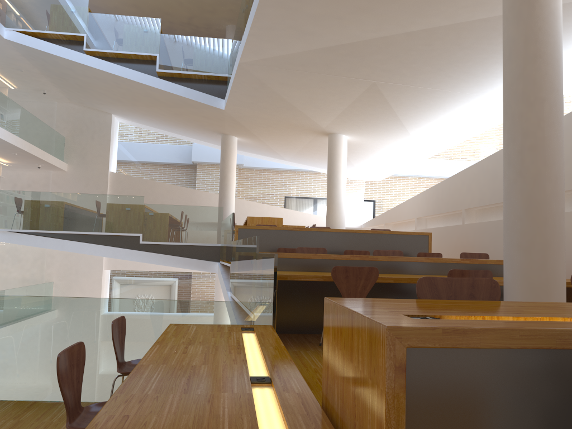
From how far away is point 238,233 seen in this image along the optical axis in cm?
770

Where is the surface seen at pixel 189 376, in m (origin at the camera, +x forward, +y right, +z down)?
(2.14, -0.42, 0.70)

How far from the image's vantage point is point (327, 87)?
790 centimetres

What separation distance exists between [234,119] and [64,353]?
9361 mm

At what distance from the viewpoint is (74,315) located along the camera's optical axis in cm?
372

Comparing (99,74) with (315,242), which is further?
(99,74)

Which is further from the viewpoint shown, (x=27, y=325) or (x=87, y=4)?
(x=87, y=4)

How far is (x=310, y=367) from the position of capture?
341 centimetres

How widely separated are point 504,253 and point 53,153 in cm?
1251

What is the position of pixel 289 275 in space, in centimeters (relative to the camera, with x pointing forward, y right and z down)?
(414, 3, 51)

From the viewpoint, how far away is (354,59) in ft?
21.9

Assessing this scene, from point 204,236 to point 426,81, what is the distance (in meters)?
5.31

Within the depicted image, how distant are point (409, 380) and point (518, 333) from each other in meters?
0.29

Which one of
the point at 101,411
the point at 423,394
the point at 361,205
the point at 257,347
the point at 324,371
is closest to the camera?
the point at 423,394

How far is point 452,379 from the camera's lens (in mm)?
1180

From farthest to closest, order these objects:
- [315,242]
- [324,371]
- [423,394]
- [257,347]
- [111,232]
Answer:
[111,232] → [315,242] → [257,347] → [324,371] → [423,394]

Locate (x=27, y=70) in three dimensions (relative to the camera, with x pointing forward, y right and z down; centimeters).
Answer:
(1176, -615, -343)

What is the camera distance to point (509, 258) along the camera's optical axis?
3765 mm

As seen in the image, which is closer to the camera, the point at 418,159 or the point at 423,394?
the point at 423,394

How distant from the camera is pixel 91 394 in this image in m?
3.68

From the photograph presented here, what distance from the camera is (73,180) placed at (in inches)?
556

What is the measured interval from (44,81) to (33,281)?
5515 mm

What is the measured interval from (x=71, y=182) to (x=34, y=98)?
8.41 feet
